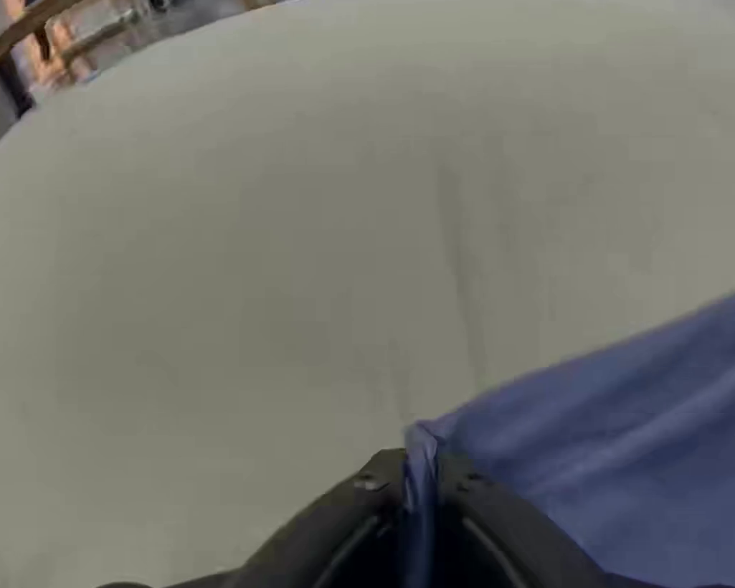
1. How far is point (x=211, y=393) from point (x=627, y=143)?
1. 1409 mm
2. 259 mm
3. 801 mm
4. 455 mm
2
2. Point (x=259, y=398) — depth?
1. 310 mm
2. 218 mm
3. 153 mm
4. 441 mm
3
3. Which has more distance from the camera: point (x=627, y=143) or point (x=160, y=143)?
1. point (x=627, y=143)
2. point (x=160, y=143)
2
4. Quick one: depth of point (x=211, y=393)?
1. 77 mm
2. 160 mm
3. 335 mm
2
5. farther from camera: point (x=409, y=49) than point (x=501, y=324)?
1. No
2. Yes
2
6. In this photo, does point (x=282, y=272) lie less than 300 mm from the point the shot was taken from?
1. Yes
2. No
1
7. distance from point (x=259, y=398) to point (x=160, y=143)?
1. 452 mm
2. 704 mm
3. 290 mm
3
